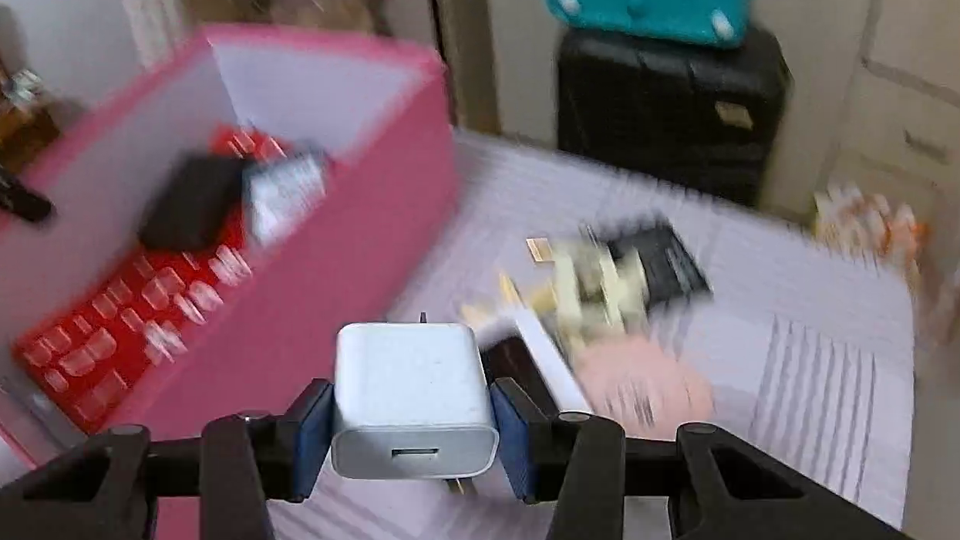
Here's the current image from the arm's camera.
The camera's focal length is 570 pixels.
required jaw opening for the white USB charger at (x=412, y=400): 3.6 centimetres
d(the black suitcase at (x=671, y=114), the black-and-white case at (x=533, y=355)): 64.8 centimetres
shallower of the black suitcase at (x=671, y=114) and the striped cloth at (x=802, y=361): The striped cloth
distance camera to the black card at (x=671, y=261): 32.3 centimetres
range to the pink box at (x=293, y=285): 24.7 centimetres
